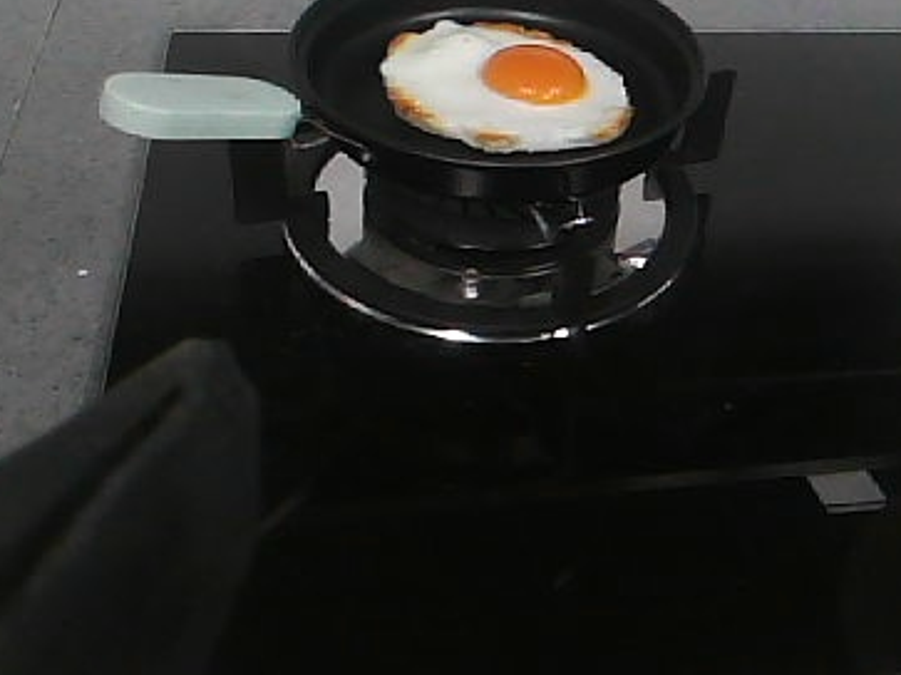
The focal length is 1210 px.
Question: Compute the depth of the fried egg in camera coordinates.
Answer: Around 48.2 centimetres.

